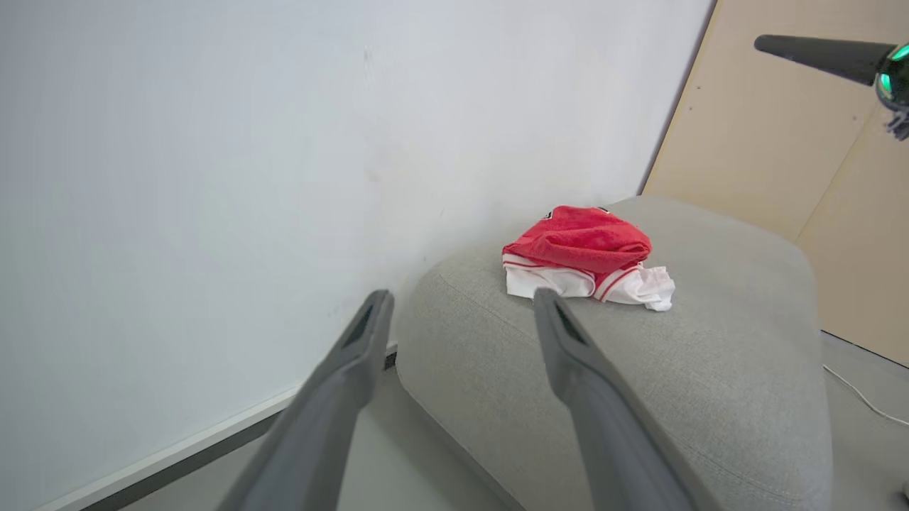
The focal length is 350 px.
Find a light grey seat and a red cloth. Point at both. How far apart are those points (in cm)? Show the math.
Light grey seat: pixel (718, 359), depth ≈ 39.3 cm
Red cloth: pixel (582, 238), depth ≈ 43.7 cm
Gap in the image plane ≈ 20.5 cm
Depth gap = 43.7 − 39.3 = 4.4 cm
Straight-line distance = √(gap in the image plane² + depth gap²) = √(20.5² + 4.4²) = 21.0 cm
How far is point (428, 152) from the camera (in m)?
0.592
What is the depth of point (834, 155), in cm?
104.5
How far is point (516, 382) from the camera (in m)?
0.424
